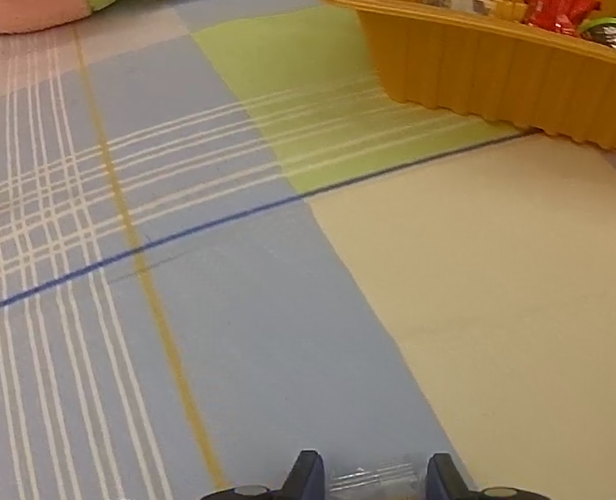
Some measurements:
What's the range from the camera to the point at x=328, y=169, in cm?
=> 26.1 centimetres
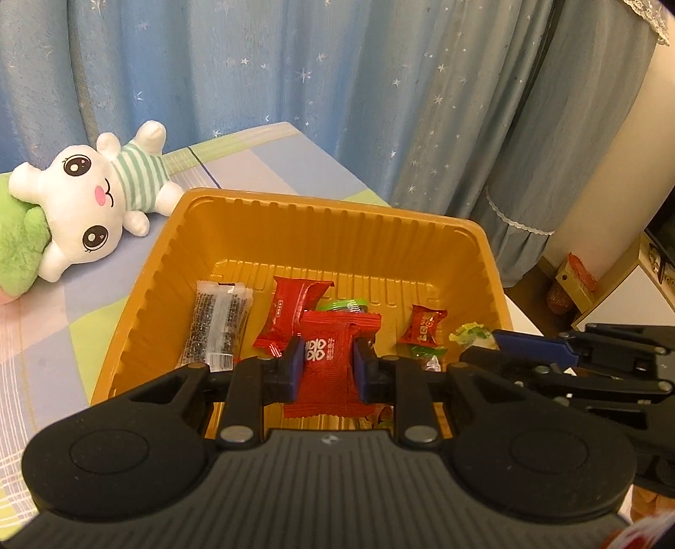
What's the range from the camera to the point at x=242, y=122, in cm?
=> 49.8 centimetres
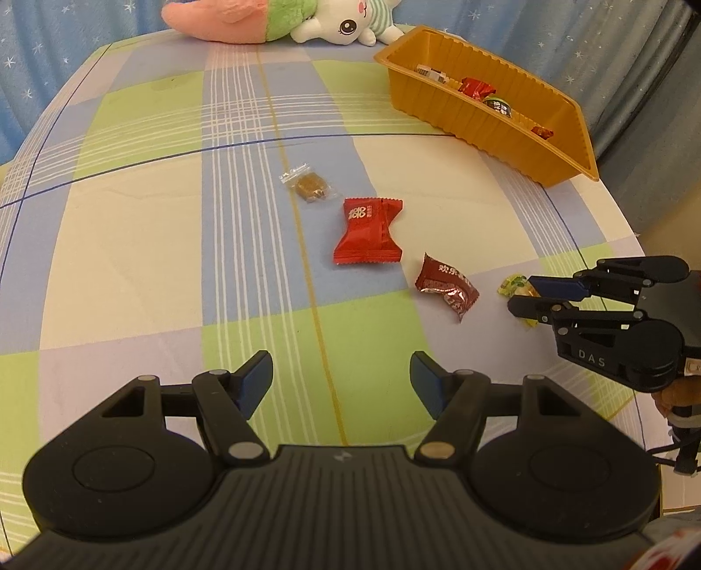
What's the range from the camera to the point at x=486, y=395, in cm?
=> 8.3 centimetres
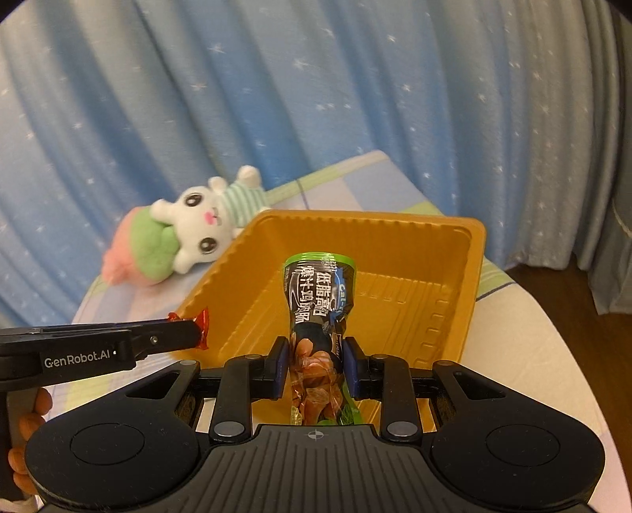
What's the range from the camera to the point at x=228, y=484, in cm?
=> 4.0 centimetres
